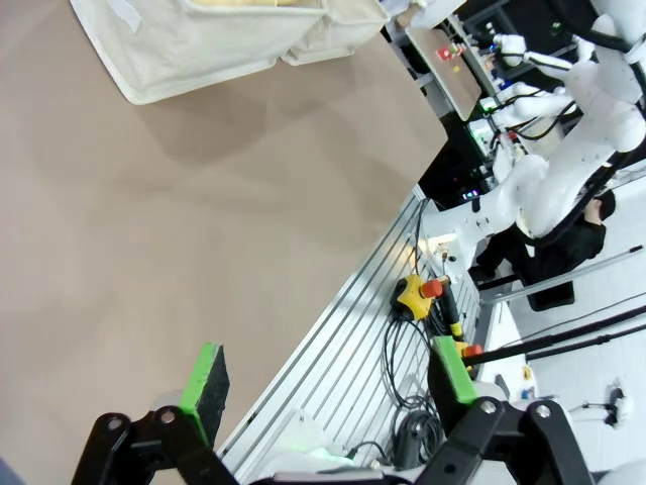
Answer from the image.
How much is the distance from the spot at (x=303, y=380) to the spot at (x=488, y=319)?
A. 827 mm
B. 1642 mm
A
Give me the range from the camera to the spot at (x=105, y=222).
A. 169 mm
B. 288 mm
B
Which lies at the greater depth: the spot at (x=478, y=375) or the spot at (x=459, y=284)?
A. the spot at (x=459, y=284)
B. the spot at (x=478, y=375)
A
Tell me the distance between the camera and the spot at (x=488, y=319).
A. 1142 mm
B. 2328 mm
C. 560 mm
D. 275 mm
A
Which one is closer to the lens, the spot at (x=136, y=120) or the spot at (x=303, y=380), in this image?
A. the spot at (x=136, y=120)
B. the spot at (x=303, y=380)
A
